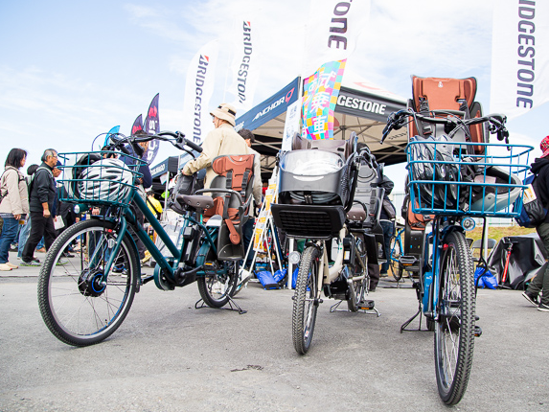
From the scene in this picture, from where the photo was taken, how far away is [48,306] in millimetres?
2636

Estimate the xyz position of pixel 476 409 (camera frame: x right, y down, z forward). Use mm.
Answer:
(964, 970, 2022)

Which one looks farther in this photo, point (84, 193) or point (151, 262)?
point (151, 262)

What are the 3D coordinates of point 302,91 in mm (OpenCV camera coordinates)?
(531, -2167, 8099)

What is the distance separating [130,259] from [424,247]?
2164 mm

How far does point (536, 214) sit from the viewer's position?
15.8 ft

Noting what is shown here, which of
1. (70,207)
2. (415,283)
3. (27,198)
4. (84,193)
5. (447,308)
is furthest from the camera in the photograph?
(70,207)

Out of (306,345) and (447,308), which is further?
(306,345)

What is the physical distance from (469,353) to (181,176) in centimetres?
320

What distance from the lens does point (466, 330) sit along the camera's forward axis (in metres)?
1.95

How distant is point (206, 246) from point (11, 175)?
4807 millimetres

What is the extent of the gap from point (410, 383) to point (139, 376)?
58.4 inches

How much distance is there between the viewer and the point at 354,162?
311 cm

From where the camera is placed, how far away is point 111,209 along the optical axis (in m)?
3.15

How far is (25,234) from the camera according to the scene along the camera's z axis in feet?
30.0

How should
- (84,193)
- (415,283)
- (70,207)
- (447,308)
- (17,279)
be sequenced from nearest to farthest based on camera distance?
(447,308) < (84,193) < (415,283) < (17,279) < (70,207)

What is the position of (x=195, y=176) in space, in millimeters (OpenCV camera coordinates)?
(-803, -301, 4458)

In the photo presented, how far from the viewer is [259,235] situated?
6279 millimetres

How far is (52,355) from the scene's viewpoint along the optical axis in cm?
268

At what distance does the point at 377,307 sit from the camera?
197 inches

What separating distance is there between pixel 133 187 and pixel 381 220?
4894mm

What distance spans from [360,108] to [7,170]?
20.9ft

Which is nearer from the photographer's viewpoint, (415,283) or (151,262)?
(415,283)
